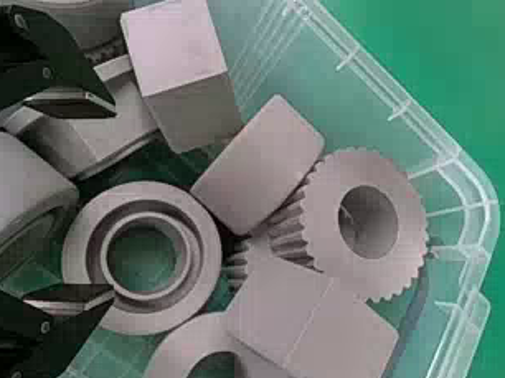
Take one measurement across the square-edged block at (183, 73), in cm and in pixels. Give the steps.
Real size ≈ 4.8 cm
Edges: (138, 86), (222, 62)
Size in the image = √((222 − 138)² + (86 − 62)²) = 87 px
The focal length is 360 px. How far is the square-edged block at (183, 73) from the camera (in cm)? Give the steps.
Distance from the camera = focal length × real size ÷ size in the image = 360 × 4.8 ÷ 87 = 19.9 cm
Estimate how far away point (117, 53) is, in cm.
24.8
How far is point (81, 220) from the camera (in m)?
0.22
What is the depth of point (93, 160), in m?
0.21
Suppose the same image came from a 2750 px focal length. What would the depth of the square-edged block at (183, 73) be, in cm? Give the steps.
Distance from the camera = focal length × real size ÷ size in the image = 2750 × 4.8 ÷ 87 = 151.7 cm
